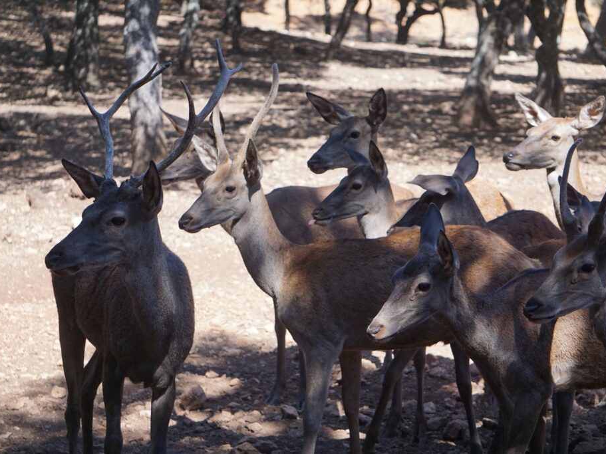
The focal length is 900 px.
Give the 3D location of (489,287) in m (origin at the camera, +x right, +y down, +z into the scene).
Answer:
(1.17, 0.38, 5.68)

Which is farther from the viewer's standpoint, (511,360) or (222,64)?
(222,64)

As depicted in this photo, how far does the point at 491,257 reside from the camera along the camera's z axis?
18.9 feet

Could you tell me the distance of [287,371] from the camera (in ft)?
27.8

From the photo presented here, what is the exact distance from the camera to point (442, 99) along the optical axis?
827 inches

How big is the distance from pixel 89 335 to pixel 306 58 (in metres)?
22.0

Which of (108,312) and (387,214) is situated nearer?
(108,312)

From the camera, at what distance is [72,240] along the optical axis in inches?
198

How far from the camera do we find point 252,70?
79.7ft

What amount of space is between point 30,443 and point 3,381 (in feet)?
4.08

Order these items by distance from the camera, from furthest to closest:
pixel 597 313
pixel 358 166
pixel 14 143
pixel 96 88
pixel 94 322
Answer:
pixel 96 88 > pixel 14 143 > pixel 358 166 > pixel 94 322 > pixel 597 313

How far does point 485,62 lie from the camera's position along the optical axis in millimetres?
17647

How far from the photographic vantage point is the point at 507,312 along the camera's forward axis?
5.25 m

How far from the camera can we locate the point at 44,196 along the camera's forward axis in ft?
39.9

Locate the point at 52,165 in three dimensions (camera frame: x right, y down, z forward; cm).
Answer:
(-402, -99, 1441)

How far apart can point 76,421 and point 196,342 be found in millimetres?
2771

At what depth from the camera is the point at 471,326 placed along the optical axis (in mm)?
5190

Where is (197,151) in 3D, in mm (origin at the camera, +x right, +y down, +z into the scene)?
(-845, -601, 7200)

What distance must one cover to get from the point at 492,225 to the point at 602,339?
8.82 ft

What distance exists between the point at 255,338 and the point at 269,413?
1.70 metres

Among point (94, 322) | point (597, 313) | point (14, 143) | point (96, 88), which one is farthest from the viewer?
point (96, 88)

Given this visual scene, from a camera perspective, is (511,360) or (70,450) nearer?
(511,360)

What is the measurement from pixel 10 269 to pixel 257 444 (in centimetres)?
471
